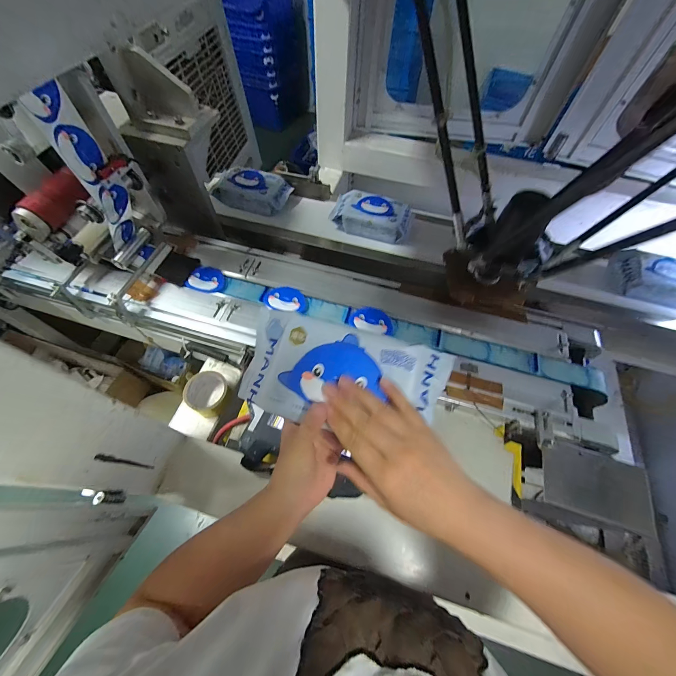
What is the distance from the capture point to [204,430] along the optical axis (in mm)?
618

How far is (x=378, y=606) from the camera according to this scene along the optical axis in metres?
0.235

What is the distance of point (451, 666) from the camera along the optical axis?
7.89 inches

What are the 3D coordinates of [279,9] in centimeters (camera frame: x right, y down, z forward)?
(-38.4, -214.9, 193.6)

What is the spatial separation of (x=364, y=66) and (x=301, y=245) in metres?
0.544

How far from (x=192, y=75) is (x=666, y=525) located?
7.429ft

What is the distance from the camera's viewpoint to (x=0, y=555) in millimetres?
263

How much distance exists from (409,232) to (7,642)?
93.8 cm

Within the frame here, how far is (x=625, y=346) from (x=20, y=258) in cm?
193.8

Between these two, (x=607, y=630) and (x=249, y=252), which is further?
(x=249, y=252)

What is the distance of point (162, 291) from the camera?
0.658 metres

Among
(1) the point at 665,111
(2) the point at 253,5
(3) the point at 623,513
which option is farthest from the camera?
(2) the point at 253,5

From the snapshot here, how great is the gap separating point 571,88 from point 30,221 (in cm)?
130.5

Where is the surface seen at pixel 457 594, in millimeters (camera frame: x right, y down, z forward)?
(170, 366, 421)

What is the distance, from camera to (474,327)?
0.640 meters

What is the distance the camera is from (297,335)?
1.032 feet

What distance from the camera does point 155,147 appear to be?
647 mm

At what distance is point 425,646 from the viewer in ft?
0.689

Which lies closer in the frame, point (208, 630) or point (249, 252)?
point (208, 630)

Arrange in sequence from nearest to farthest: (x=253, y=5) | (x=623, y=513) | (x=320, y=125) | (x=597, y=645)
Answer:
(x=597, y=645) < (x=320, y=125) < (x=623, y=513) < (x=253, y=5)

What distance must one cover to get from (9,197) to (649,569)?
6.176 ft

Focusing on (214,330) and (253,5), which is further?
(253,5)

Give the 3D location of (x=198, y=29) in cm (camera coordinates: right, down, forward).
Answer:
(-48.2, -106.7, 102.3)
